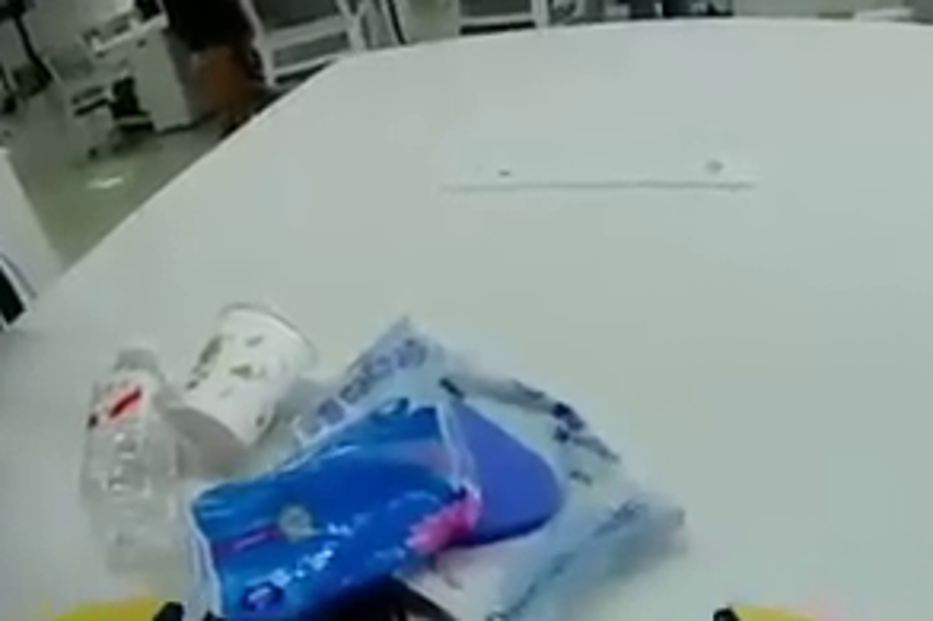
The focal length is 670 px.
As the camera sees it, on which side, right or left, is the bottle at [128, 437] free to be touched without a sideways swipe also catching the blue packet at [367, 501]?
Left.
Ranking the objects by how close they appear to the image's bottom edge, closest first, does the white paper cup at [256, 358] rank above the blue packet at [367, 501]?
No.
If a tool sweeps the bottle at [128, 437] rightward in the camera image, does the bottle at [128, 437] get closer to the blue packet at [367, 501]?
Yes.
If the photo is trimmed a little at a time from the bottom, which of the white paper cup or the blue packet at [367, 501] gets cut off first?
The blue packet.
